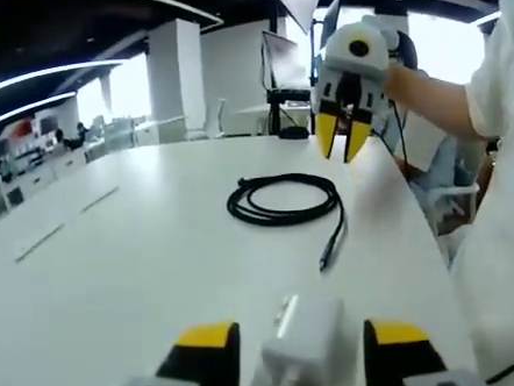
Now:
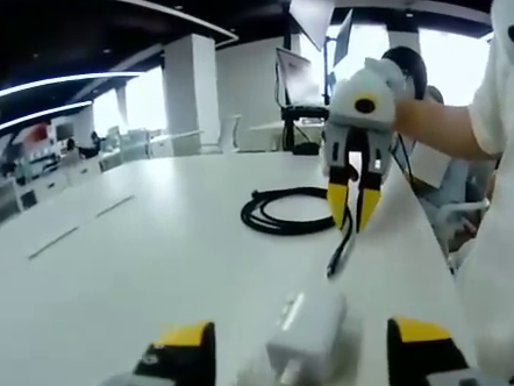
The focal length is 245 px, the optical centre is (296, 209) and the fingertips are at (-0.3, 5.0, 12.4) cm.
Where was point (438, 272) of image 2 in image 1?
[431, 263]
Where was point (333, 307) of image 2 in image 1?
[329, 308]
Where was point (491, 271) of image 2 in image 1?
[491, 258]
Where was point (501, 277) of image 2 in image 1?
[503, 264]
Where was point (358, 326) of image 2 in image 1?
[354, 324]
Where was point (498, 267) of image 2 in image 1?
[499, 254]
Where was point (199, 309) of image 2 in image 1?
[190, 310]
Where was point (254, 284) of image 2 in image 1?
[244, 281]
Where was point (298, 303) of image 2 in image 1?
[292, 305]
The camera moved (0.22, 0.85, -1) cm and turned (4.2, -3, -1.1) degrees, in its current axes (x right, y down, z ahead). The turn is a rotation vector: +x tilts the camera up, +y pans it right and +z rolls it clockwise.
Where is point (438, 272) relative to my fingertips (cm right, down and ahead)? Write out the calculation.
In image 1: (431, 263)
Lens distortion: too large to triangulate
Depth by eye ~ 19.5 cm
Right of the camera ~ 13.3 cm
Down from the camera ~ 5.9 cm
From the fingertips = (right, down, depth) - fingertips = (13.3, 5.9, 19.5) - (-0.3, 5.0, 12.4) = (13.6, 0.9, 7.1) cm
Between the fingers? no
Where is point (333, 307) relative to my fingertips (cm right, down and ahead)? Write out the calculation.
In image 1: (329, 308)
Lens distortion: small
Corrected for the turn = (329, 308) rotated by (-4.2, 3, 1.1) degrees = (341, 331)
Disparity in y = 331 - 307 = 24 px
Pixels from centre = 331 - 209 = 122 px
Depth = (focal length * move down - pixels from centre * move ahead) / disparity = (245 * 0.85 - 122 * (-1)) / 24 = (208.25 - (-122)) / 24 = 330.25 / 24 = 13.8 cm
Right of the camera ~ 2.2 cm
Down from the camera ~ 5.9 cm
From the fingertips = (right, down, depth) - fingertips = (2.2, 5.9, 13.8) - (-0.3, 5.0, 12.4) = (2.5, 0.9, 1.4) cm
Between the fingers? maybe
